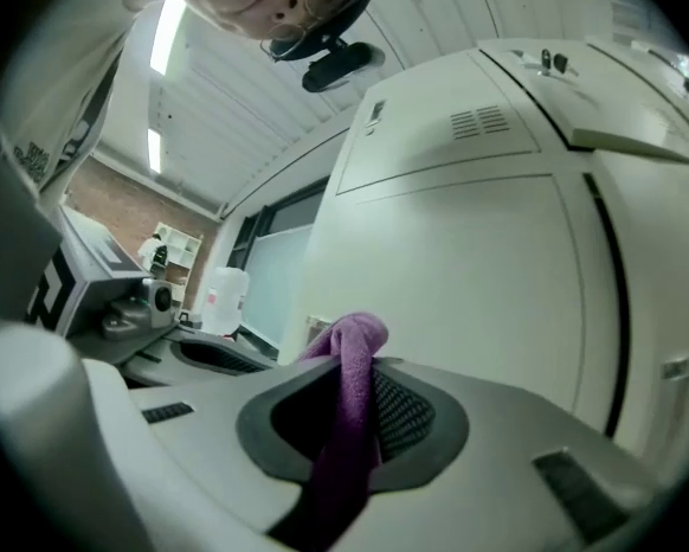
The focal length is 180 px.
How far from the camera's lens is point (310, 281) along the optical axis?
22.5cm

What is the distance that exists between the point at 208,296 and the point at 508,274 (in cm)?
133.8

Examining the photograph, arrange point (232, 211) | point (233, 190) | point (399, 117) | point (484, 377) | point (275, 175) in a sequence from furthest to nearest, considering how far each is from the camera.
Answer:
point (232, 211), point (233, 190), point (275, 175), point (399, 117), point (484, 377)

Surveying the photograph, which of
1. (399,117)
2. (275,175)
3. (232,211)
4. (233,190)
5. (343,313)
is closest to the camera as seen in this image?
(343,313)

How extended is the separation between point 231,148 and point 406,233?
280.5 centimetres

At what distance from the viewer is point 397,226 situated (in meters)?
0.166

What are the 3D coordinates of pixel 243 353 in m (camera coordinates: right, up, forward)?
(-0.073, -0.056, 0.116)

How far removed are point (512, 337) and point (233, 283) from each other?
1286 mm

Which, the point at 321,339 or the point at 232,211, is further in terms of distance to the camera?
the point at 232,211

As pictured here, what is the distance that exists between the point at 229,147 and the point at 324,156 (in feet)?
4.781

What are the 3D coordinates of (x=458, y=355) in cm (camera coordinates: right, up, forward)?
(7.5, -5.5, 10.1)

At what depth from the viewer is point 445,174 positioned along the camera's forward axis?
14.6cm

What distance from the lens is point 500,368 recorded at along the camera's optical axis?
82 millimetres

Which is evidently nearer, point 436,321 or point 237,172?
point 436,321

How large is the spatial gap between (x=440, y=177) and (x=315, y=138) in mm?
1857

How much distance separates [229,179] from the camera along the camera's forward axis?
2.492 m

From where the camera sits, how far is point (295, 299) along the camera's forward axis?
0.767 ft

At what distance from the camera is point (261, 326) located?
5.916ft

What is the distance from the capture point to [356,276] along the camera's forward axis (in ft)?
0.588

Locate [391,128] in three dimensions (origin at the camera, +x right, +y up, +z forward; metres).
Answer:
(0.071, 0.234, 0.226)

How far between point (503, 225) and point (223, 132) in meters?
2.743

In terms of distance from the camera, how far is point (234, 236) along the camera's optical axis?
10.289 feet

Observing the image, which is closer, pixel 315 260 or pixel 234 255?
pixel 315 260
